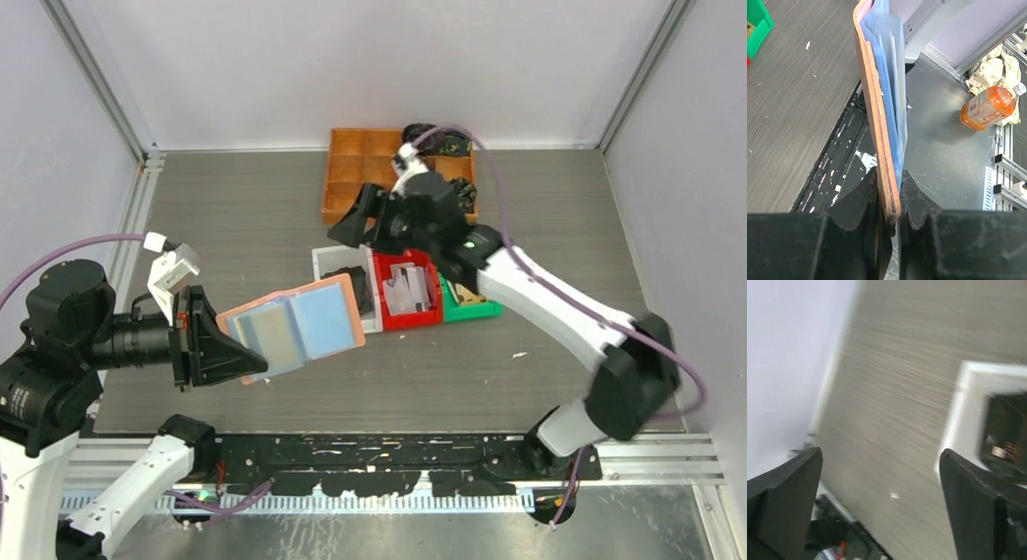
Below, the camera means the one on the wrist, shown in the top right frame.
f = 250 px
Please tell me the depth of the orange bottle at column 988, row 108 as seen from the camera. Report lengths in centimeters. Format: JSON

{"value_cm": 72.8}

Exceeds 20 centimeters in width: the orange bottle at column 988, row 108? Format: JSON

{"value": false}

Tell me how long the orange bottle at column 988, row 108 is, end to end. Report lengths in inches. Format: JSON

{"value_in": 7.9}

